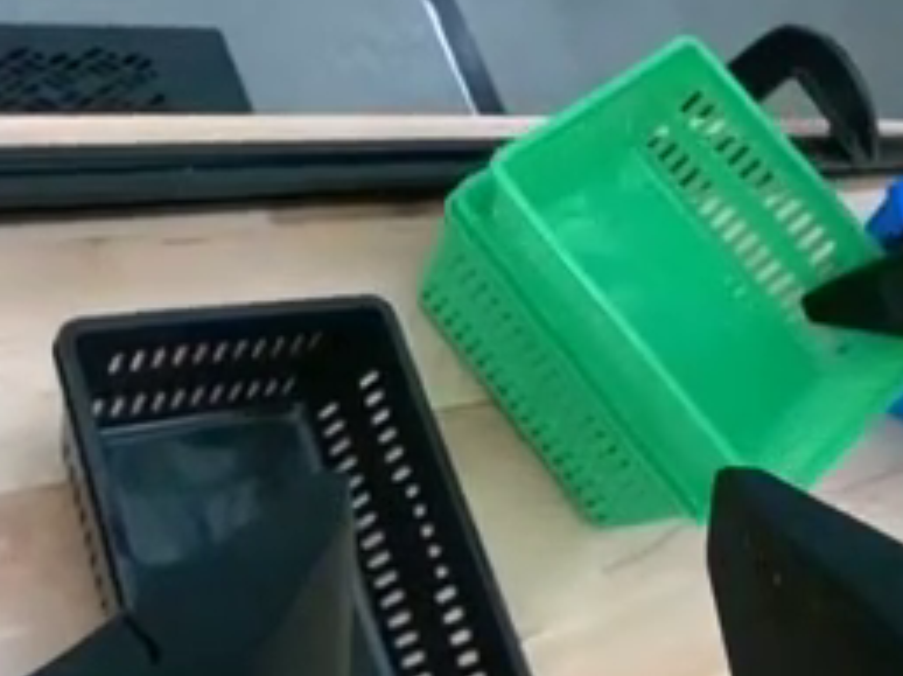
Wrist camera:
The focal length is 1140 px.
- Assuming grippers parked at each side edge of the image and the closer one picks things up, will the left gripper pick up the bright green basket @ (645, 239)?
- no
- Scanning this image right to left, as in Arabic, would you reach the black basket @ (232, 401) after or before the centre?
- after
